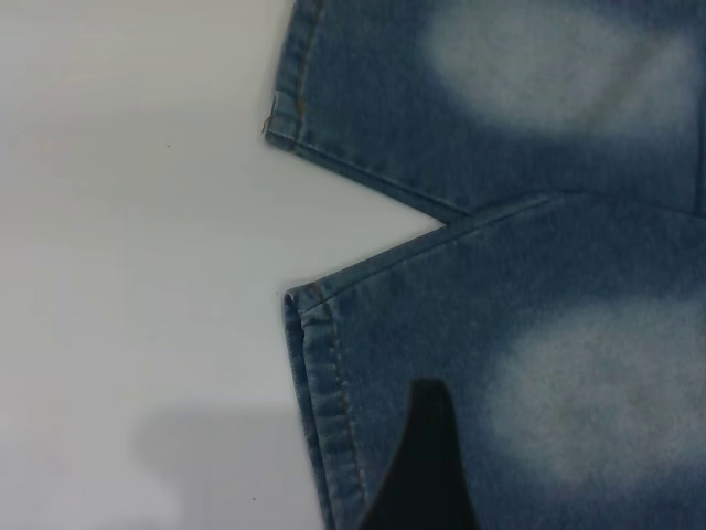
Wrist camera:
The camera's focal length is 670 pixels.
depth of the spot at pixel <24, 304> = 11.2 in
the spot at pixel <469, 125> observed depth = 12.7 in
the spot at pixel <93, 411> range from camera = 10.9 in
